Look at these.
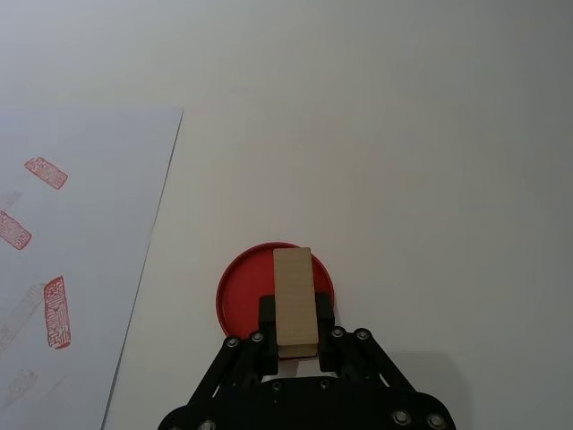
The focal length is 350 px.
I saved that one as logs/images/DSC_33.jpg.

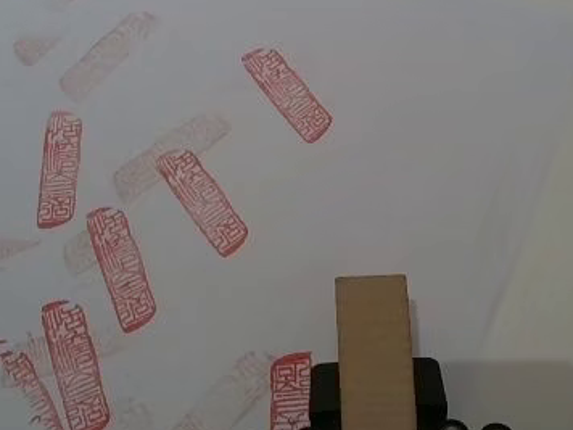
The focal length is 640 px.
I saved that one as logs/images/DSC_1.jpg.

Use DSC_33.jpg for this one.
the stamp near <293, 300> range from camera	6.1 inches
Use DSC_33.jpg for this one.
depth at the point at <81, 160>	9.8 inches
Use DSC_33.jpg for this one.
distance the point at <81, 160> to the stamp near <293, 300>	7.5 inches
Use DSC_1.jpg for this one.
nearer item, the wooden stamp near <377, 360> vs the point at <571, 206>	the wooden stamp near <377, 360>
